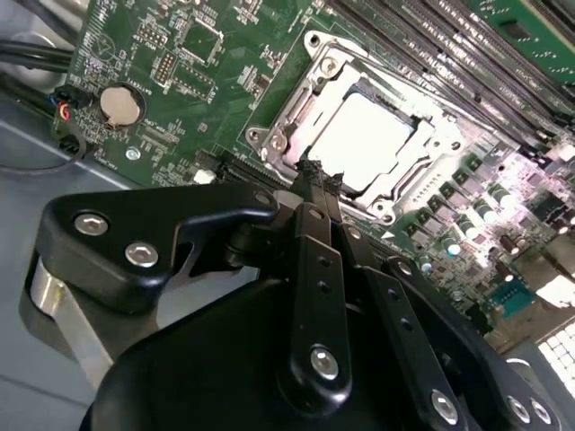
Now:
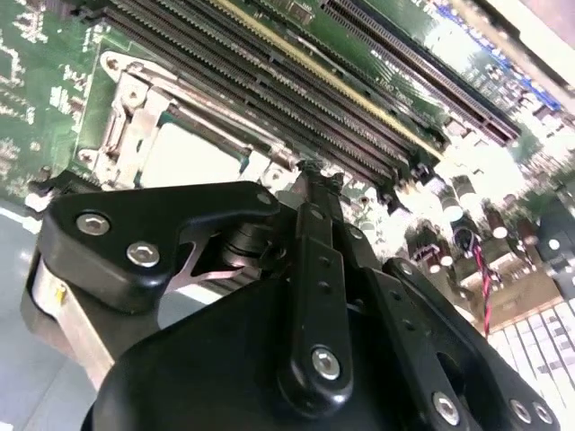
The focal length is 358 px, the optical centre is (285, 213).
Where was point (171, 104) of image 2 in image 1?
[361, 77]
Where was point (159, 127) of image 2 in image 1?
[344, 99]
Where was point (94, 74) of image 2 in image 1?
[290, 53]
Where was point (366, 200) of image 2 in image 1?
[503, 168]
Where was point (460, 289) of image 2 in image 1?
out of view
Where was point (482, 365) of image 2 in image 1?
on the gripper
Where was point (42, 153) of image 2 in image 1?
[207, 133]
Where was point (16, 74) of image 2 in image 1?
[215, 55]
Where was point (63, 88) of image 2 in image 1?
[254, 66]
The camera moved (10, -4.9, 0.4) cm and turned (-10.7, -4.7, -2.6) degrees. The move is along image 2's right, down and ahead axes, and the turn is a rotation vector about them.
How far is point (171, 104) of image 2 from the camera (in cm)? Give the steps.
Match in image 1: (361, 77)
Lens distortion: small
Corrected for the turn = (361, 77) rotated by (10.7, 4.7, 2.6) degrees = (410, -6)
Parallax in x = 410 - 171 = 239 px
Pixels from centre = 410 - 285 = 125 px
Depth = (focal length * move right - pixels from centre * move ahead) / parallax = (358 * 10 - 125 * 0.4) / 239 = (3580 - 50) / 239 = 3530 / 239 = 14.8 cm
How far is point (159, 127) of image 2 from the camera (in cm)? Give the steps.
Match in image 1: (344, 99)
Lens distortion: small
Corrected for the turn = (344, 99) rotated by (10.7, 4.7, 2.6) degrees = (388, 21)
Parallax in x = 388 - 159 = 229 px
Pixels from centre = 388 - 285 = 103 px
Depth = (focal length * move right - pixels from centre * move ahead) / parallax = (358 * 10 - 103 * 0.4) / 229 = (3580 - 41.2) / 229 = 3538.8 / 229 = 15.5 cm
